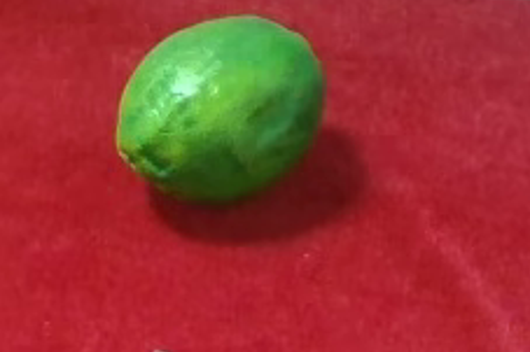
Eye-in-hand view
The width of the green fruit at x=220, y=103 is 8 centimeters.
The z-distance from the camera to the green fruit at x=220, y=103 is 51 centimeters.
